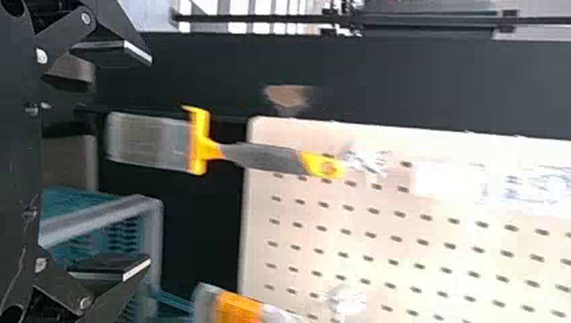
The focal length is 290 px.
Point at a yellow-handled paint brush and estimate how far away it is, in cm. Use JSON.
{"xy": [159, 143], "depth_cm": 28.9}
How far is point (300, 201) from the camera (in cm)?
36.3
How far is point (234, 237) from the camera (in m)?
0.41
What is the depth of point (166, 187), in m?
0.43
